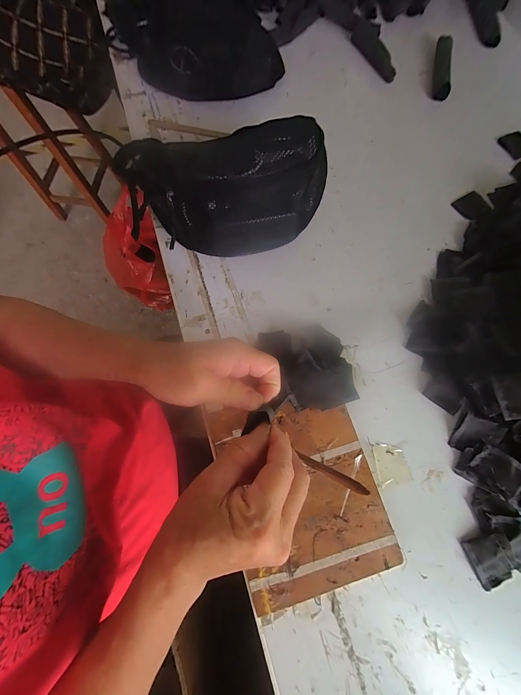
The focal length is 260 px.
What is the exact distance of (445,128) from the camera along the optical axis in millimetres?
491

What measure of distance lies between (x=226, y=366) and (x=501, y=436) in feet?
1.205

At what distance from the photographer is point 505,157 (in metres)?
0.478

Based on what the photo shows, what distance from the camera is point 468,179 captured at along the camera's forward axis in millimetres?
459

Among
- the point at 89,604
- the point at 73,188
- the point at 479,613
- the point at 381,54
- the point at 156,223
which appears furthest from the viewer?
the point at 73,188

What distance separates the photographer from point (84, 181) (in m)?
1.167

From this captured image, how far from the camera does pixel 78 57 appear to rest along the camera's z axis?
0.746 metres

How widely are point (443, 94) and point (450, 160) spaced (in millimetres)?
154

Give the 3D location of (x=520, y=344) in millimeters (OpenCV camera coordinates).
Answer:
(317, -4, 322)

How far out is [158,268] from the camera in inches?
42.69

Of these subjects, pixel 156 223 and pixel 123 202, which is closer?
pixel 156 223

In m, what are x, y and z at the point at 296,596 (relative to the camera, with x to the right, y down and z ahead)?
(0.040, 0.275, 0.292)

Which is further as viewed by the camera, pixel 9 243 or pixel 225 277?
pixel 9 243

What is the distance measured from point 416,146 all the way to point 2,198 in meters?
1.941

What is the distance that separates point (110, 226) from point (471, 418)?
1370 millimetres

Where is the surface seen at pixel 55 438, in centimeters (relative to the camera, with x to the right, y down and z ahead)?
(-16.0, 7.1, 20.7)

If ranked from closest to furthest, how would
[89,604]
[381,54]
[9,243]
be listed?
[89,604] < [381,54] < [9,243]

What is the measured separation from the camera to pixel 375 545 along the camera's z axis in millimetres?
307

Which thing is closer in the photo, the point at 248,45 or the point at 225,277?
the point at 225,277

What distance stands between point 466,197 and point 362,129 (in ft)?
0.746

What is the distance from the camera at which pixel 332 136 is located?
501 millimetres

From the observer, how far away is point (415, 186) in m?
0.463
